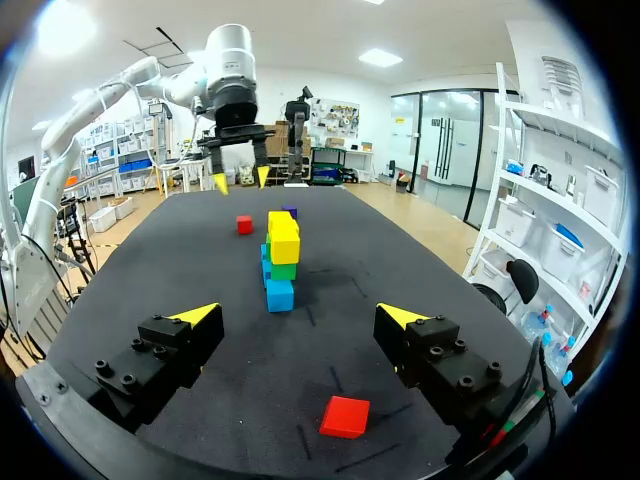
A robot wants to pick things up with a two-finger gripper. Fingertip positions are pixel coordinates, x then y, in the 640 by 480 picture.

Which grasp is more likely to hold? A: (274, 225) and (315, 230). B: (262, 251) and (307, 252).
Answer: B

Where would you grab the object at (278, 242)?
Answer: [[264, 248], [305, 248]]

